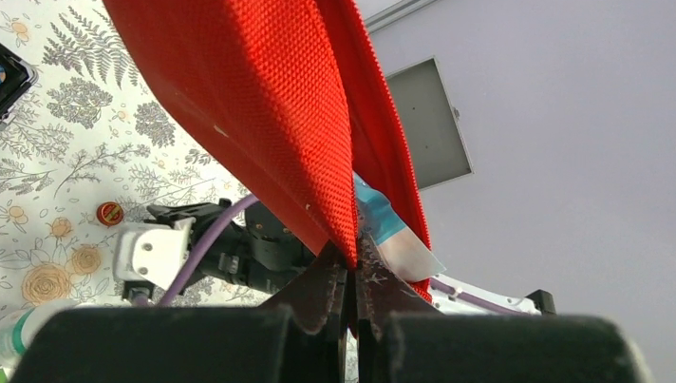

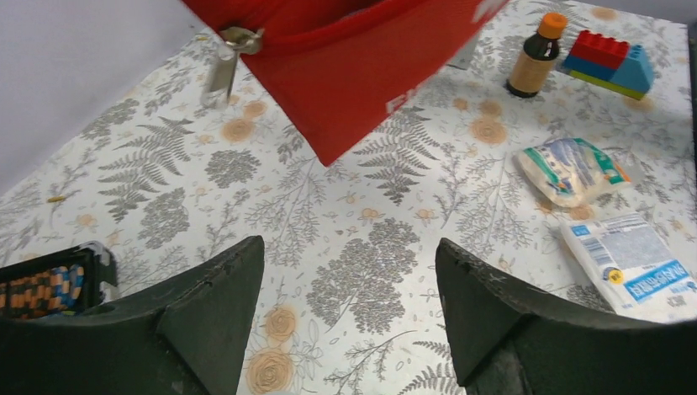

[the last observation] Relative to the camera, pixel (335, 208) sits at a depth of 15.4 inches.
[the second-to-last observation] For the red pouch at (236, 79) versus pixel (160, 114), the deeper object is pixel (160, 114).
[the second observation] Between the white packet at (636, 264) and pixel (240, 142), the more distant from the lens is pixel (240, 142).
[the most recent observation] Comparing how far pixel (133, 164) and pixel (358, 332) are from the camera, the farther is pixel (133, 164).
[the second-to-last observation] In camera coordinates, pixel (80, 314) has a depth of 1.4 inches.
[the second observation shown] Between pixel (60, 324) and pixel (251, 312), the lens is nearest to pixel (60, 324).
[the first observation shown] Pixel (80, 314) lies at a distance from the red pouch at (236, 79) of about 2.3 inches.
